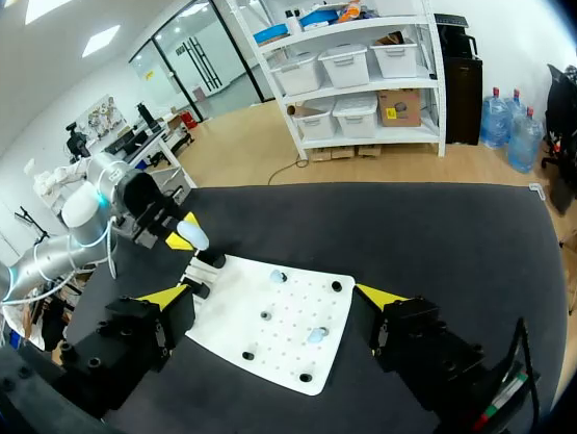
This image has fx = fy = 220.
I want the one farther from the camera, point column 425, row 130 or point column 262, row 162.
a. point column 262, row 162
b. point column 425, row 130
a.

Estimate the distance between the camera and point column 427, row 95.
a. 1.4 m
b. 6.7 m
c. 2.4 m
d. 4.0 m
a.

Which sits in front relative to the camera, point column 407, row 61 or point column 271, row 180?
a. point column 271, row 180
b. point column 407, row 61
b.

